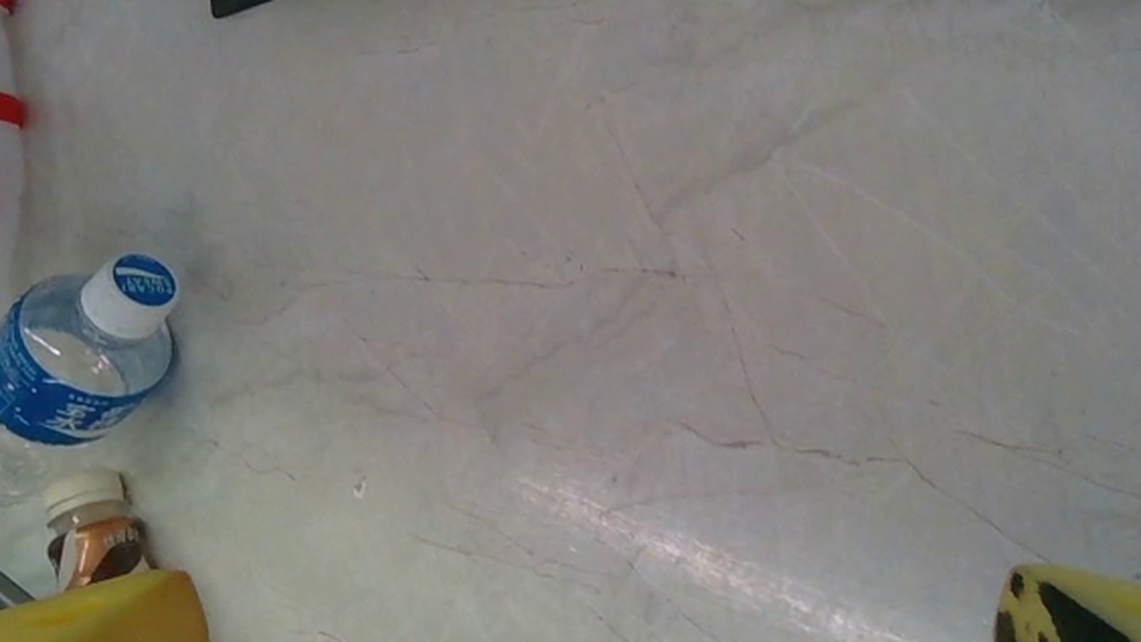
Does the ridged white cap at [130, 296] measure under 6.2 cm across? Reply YES or NO.
YES
Would the blue-labelled bottle have to shift to the right or to the left to be centred horizontally in the shot?
right
Move the ridged white cap at [130, 296], not the camera: which way, horizontally, gets it centred in the image?
right
